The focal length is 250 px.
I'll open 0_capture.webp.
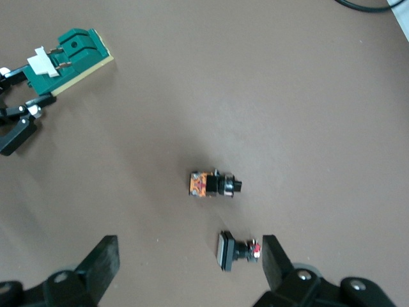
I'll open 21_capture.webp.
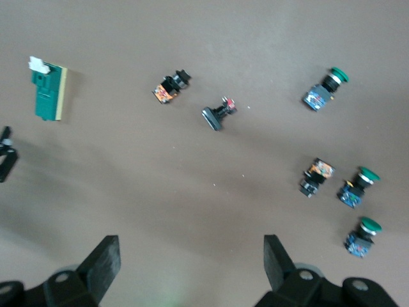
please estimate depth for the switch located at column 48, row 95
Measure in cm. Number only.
53.4

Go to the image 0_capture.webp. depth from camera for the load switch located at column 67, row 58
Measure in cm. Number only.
35.2

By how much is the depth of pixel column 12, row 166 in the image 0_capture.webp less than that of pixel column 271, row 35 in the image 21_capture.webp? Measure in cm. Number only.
6.7

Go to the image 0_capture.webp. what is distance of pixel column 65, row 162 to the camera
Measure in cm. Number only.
39.2

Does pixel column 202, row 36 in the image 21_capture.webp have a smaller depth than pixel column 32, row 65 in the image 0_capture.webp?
No.

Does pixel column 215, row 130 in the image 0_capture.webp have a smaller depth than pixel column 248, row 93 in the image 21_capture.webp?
Yes.

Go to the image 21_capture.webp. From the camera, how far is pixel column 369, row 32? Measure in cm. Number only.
43.5

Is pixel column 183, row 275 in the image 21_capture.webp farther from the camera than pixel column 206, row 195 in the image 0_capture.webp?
Yes.

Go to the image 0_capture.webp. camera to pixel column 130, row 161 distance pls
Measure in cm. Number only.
39.1

